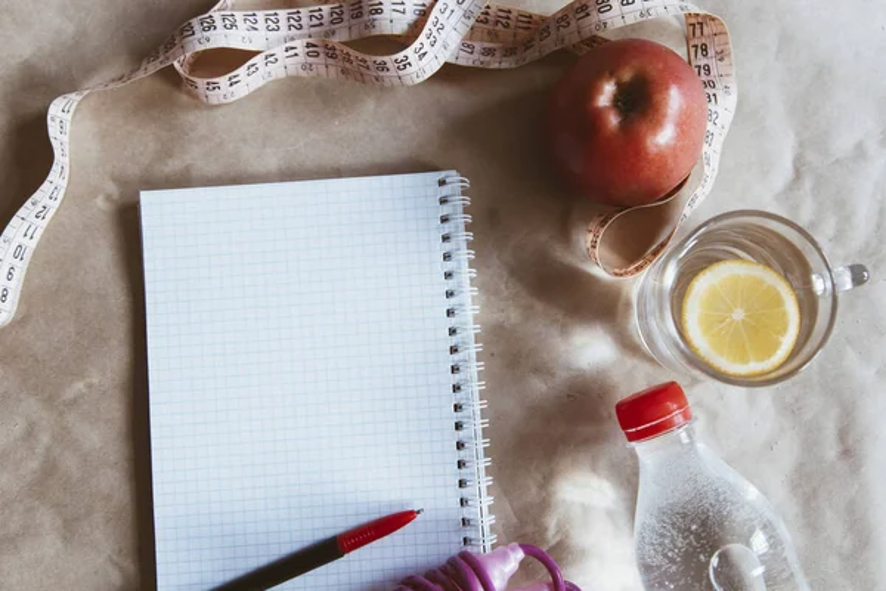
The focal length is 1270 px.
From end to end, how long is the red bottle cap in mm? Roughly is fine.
Roughly 31mm.
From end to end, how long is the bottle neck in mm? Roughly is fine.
Roughly 27mm.
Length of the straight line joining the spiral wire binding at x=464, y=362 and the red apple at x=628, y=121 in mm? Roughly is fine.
Roughly 132mm.
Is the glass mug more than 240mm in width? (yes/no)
No.
